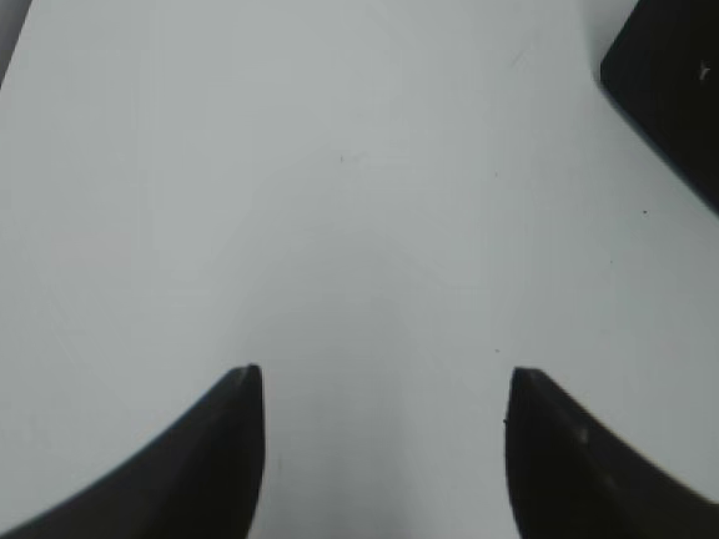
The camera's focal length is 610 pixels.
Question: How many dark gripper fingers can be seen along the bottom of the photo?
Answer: Two gripper fingers can be seen.

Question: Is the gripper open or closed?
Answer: It is open.

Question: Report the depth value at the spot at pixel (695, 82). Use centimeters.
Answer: 35.1

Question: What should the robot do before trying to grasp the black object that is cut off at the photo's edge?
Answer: It should move the camera to bring the whole object into view before choosing where to grip it.

